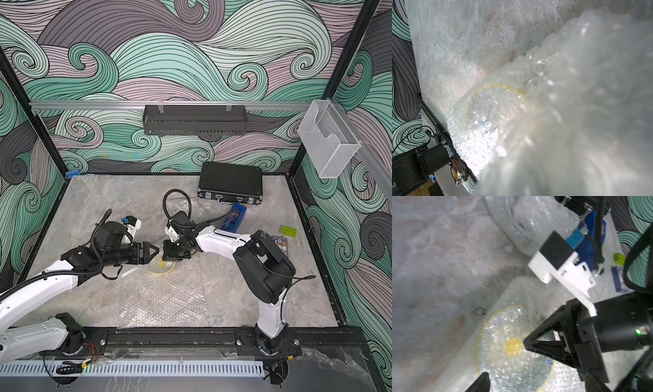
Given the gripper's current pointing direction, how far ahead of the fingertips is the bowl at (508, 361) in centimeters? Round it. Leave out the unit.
6
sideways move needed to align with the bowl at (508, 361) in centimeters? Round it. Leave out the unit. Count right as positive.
-4
